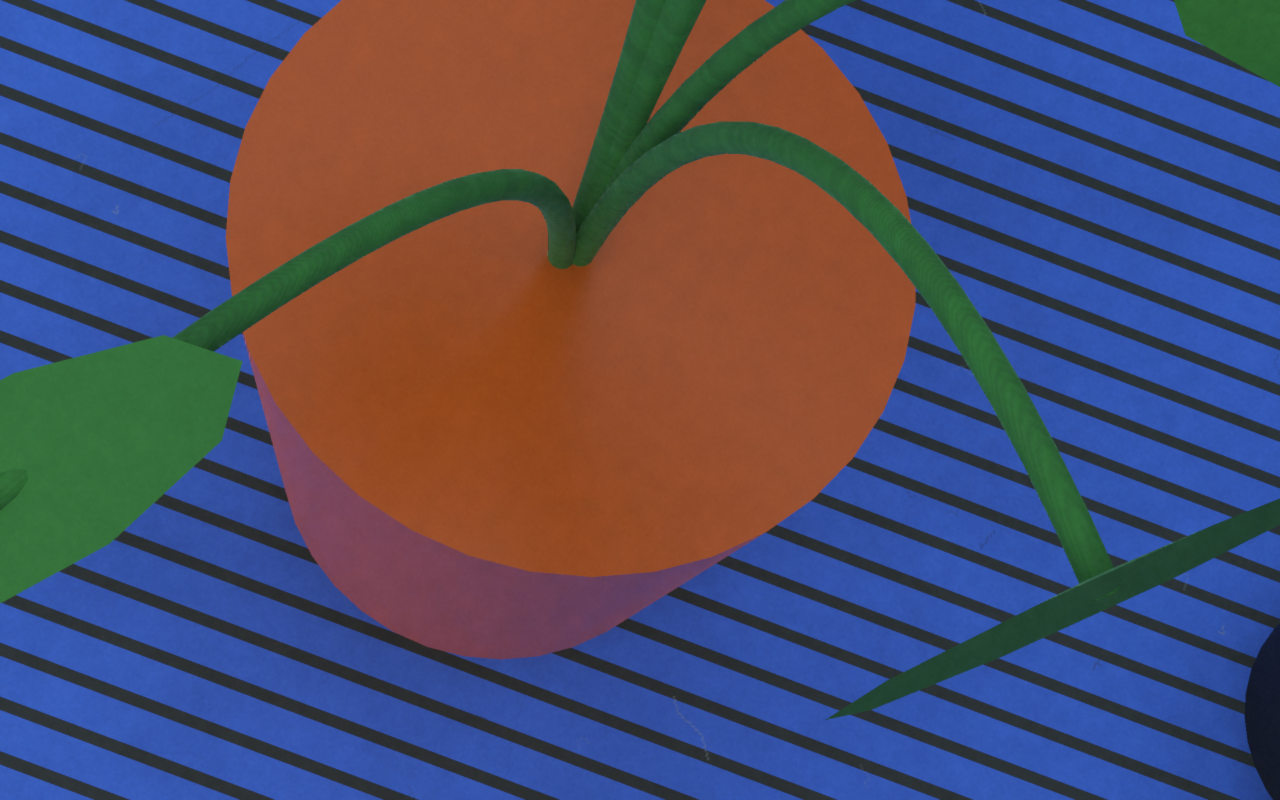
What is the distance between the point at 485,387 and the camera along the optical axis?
0.524 m

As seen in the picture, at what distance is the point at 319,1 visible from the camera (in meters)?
0.639

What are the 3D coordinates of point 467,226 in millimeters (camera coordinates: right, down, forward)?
(-24, -24, 532)

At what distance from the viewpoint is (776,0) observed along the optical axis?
0.654m

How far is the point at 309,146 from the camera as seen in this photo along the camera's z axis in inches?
20.94

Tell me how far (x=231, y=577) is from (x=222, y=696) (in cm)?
2.0

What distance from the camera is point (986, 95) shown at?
65.4 cm

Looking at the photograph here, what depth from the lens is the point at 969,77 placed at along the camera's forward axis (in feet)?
2.149

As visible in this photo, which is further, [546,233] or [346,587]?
[346,587]

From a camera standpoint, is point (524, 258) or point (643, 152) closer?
point (643, 152)

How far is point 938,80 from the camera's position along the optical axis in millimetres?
654

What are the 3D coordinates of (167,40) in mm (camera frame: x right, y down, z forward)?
(-79, -60, 632)

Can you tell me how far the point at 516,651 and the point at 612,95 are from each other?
0.429ft

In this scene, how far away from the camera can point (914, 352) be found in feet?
2.082

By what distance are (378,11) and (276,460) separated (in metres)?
0.097

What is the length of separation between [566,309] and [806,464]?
40mm

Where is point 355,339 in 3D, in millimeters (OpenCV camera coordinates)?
(-39, -8, 523)

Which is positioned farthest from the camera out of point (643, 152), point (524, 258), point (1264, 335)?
point (1264, 335)

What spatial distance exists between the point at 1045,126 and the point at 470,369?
166mm

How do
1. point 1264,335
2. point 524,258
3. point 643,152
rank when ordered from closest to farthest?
1. point 643,152
2. point 524,258
3. point 1264,335

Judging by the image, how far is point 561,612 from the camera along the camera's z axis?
552 millimetres

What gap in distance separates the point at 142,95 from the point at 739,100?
0.417 feet

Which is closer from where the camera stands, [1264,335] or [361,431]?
[361,431]
